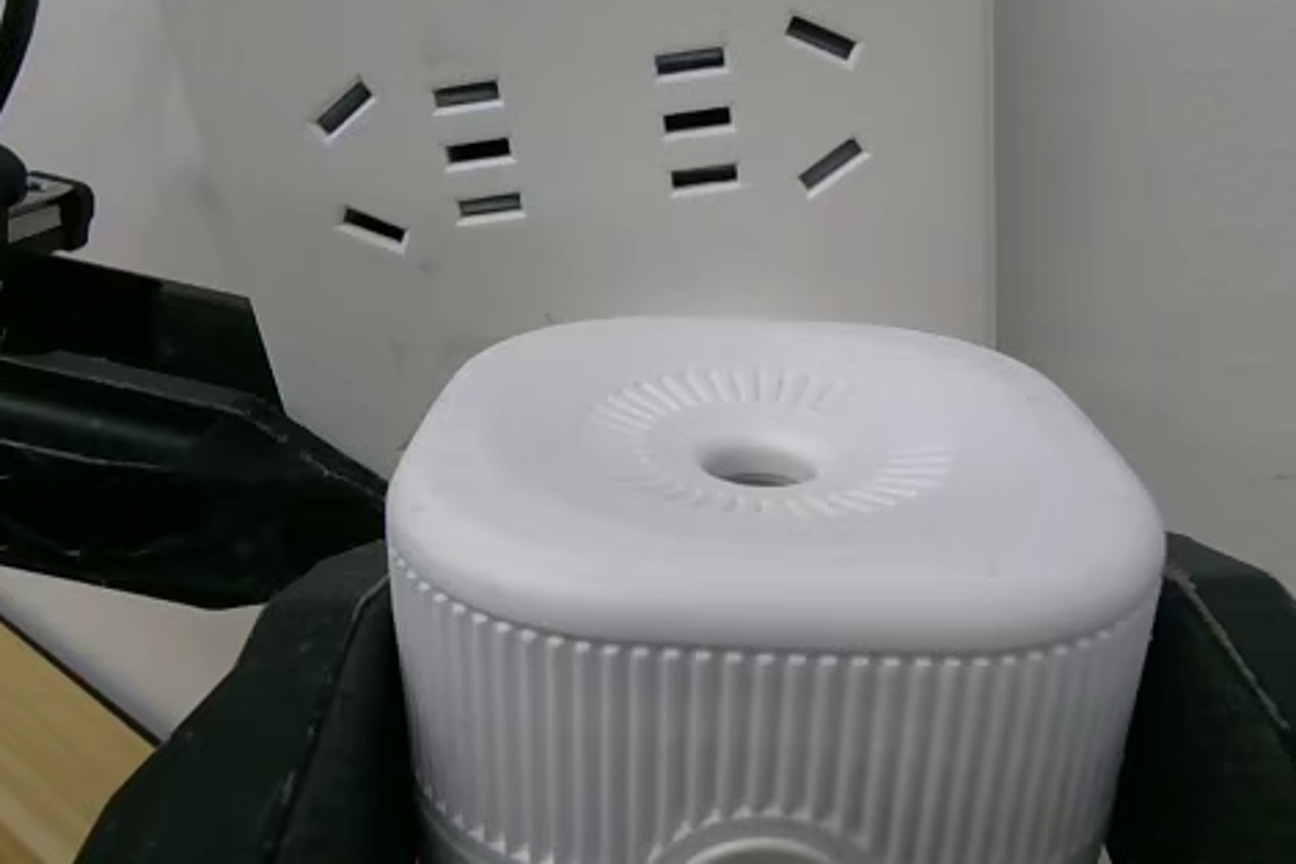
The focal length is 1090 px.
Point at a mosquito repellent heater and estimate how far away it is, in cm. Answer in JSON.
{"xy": [769, 656], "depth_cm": 6.4}
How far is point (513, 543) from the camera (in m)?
0.067
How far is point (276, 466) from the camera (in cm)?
11.2
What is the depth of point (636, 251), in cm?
11.3
